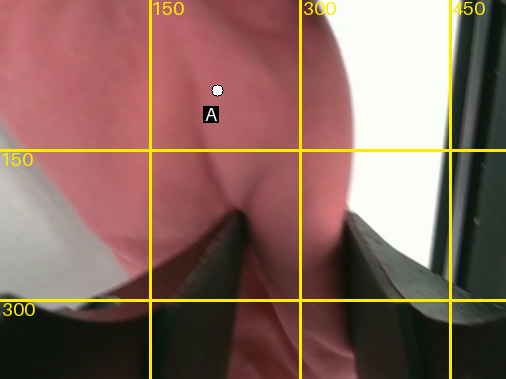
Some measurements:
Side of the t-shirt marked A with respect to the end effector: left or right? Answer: Aligning the TCP with the t-shirt marked A requires a shift to the left.
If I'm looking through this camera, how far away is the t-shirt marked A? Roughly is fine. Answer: The camera sees the t-shirt marked A at a depth of 13 cm.
